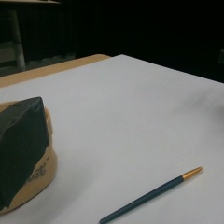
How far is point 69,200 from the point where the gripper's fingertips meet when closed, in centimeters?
15.1

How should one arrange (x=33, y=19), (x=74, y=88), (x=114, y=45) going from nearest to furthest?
1. (x=74, y=88)
2. (x=114, y=45)
3. (x=33, y=19)

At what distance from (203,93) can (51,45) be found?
2.32 meters

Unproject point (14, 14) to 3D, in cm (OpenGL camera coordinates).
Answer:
(-72.6, 73.2, -157.8)

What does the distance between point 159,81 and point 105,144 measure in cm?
28.7

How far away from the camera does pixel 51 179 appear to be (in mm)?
226

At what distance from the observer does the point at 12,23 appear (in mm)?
1613

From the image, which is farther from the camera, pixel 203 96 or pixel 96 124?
pixel 203 96

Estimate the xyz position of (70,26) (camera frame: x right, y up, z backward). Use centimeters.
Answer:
(-50.1, 104.3, -251.9)

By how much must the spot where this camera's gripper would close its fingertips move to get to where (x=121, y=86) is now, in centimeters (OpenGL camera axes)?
(0.9, 5.5, -36.5)

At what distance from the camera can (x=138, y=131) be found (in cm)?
32.4

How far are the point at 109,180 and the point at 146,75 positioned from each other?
0.38 m

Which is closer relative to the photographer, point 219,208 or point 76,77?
point 219,208

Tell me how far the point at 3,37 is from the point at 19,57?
238 mm

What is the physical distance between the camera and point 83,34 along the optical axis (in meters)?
1.45

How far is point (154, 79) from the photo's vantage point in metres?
0.53

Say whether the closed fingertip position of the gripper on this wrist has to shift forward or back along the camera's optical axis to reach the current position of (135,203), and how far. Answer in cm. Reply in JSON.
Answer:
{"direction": "forward", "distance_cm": 9.9}

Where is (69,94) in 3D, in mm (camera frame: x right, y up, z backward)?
(-84, 35, -415)

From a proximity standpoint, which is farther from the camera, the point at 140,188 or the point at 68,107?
the point at 68,107

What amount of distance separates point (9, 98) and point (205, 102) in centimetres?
39.8

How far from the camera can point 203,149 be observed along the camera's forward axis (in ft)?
0.96

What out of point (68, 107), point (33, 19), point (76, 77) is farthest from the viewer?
point (33, 19)

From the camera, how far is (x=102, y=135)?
30.7 cm

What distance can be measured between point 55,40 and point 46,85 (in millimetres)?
2238

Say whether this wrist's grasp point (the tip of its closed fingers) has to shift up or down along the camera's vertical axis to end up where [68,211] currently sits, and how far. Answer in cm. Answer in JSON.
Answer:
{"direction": "down", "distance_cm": 10.1}

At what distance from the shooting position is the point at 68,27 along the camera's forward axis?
8.234ft

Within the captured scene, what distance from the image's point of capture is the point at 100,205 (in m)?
0.21
